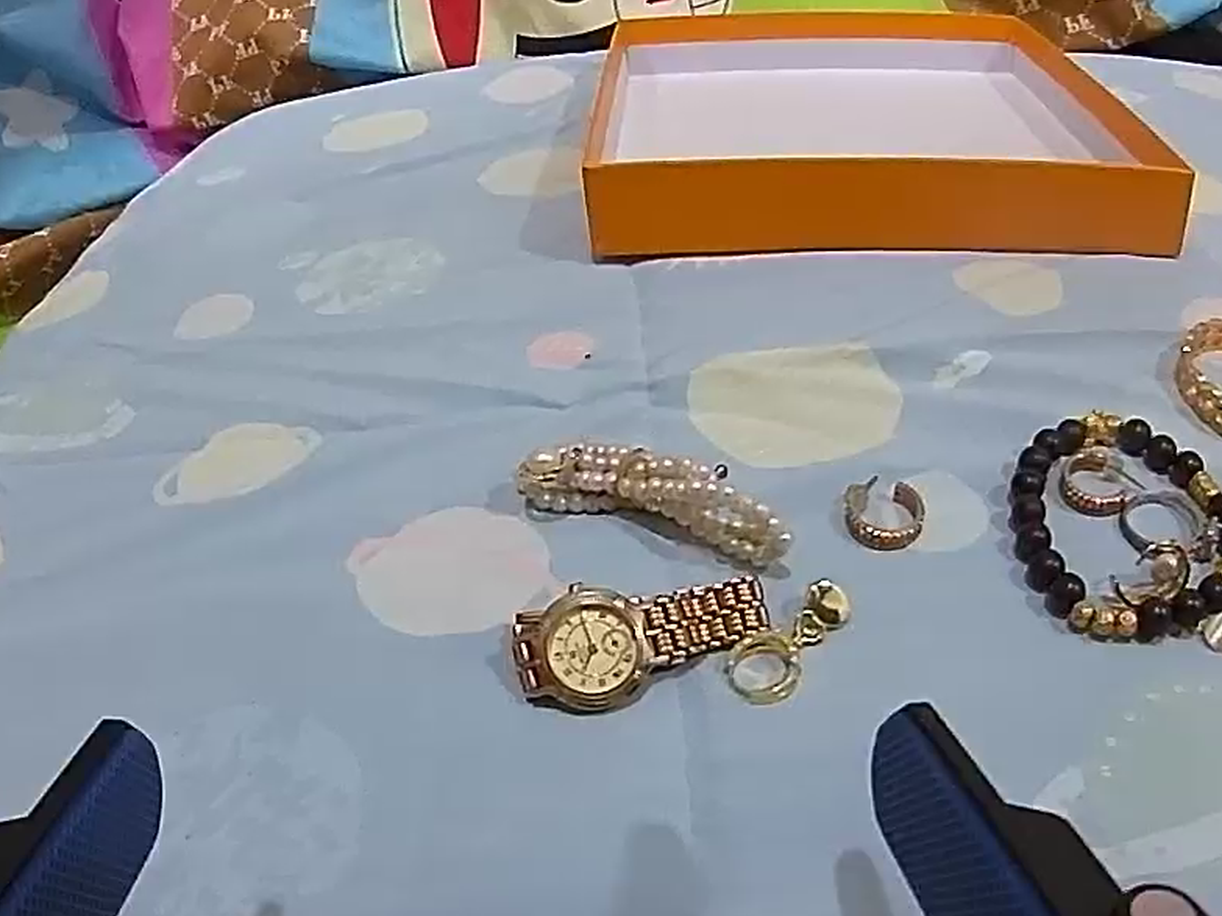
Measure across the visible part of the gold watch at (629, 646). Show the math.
Real span ≈ 4.4 cm
Edges: (511, 653), (740, 640)
Apparent span = √((740 - 511)² + (653 - 640)²) = 229 px
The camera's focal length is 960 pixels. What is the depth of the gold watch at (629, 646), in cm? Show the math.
Depth = focal length × real span / apparent span = 960 × 4.4 / 229 = 18.4 cm
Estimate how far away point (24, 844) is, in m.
0.082
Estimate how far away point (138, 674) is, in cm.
19.6
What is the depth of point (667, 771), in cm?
16.0
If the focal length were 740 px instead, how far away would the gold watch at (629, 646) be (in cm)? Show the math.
Depth = focal length × real span / apparent span = 740 × 4.4 / 229 = 14.2 cm
